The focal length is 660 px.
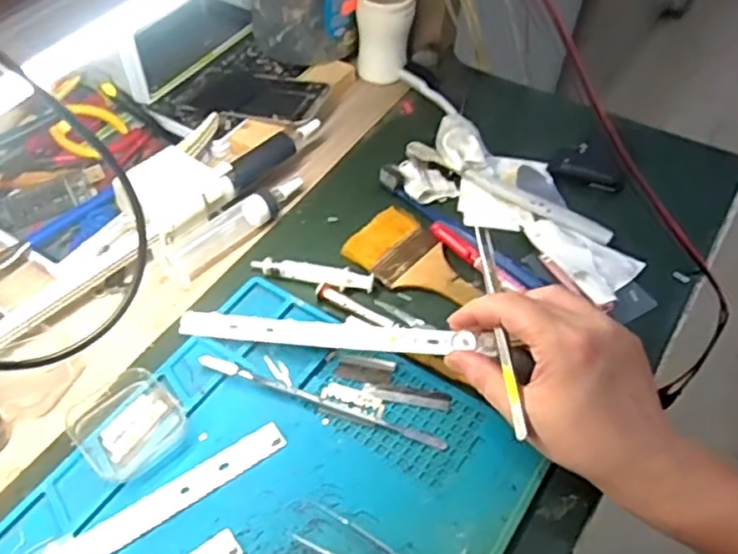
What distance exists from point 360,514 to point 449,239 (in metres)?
0.228

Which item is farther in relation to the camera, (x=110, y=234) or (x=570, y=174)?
(x=570, y=174)

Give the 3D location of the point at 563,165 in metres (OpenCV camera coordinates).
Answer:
(0.166, -0.094, 0.588)

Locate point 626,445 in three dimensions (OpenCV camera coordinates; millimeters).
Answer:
(134, 89, 352)

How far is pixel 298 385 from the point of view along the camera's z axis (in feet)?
1.441

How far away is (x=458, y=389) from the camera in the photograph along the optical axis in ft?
1.453

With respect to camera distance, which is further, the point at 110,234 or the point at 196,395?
the point at 110,234

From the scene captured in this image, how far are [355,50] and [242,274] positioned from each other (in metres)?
0.290

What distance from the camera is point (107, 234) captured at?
52.0 cm

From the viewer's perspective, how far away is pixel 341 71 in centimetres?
66.6

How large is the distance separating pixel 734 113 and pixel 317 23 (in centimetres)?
158.9

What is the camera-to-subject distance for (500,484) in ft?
1.310

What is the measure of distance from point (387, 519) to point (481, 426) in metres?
0.086

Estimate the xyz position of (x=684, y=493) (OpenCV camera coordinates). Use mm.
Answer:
(164, 114, 353)

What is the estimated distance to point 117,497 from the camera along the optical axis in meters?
0.381

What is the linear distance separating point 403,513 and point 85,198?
36.8cm

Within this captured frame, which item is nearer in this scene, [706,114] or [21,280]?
[21,280]

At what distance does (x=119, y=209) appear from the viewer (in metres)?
0.522

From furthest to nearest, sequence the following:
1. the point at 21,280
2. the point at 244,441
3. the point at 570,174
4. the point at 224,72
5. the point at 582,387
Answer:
the point at 224,72
the point at 570,174
the point at 21,280
the point at 244,441
the point at 582,387

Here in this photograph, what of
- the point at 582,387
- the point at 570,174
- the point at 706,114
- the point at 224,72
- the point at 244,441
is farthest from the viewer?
the point at 706,114

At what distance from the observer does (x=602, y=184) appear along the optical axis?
581 millimetres

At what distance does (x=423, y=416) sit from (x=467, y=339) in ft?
0.190

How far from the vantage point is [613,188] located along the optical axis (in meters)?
0.577
